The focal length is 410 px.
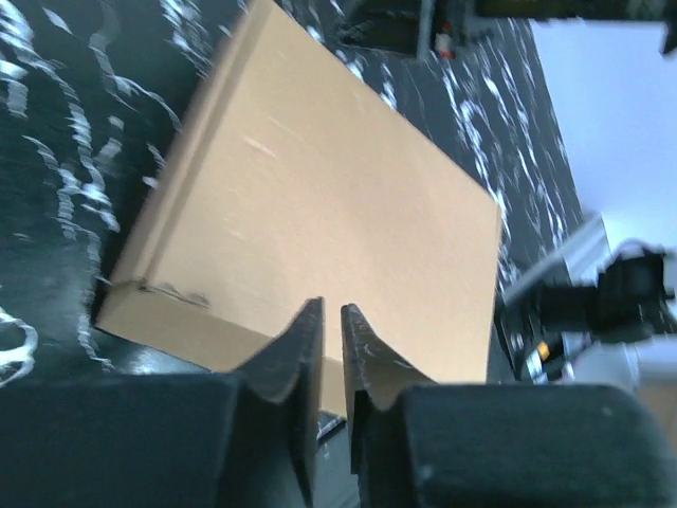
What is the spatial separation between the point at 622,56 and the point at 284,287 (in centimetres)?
67.6

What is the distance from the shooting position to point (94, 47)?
0.749ft

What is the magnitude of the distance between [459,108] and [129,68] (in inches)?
13.52

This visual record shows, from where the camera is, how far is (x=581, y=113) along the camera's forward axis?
67.0 centimetres

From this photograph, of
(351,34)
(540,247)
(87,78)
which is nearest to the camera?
(87,78)

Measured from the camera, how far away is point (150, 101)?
0.802 feet

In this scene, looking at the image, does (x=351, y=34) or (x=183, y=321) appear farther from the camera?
(x=351, y=34)

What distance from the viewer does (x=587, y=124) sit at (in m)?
0.67

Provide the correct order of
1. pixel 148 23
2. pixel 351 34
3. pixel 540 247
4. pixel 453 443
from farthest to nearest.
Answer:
pixel 540 247 → pixel 351 34 → pixel 148 23 → pixel 453 443

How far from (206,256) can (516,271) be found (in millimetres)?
413

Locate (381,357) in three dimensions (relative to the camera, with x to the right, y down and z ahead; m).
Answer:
(0.009, 0.023, 0.095)

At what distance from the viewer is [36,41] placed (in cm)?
21.1

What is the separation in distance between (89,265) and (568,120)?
73.4 centimetres

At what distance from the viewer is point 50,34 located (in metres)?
0.21

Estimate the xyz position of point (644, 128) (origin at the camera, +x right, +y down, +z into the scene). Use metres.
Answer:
(0.465, -0.197, 0.622)

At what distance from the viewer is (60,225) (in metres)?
0.21

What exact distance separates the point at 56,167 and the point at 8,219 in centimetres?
3.4

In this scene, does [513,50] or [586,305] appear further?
[513,50]

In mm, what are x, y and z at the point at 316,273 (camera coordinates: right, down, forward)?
(-13, 9, 226)

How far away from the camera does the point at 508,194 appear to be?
507mm

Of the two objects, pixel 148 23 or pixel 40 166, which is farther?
pixel 148 23

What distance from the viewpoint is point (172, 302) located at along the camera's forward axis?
0.585 feet

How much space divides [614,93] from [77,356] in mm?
763
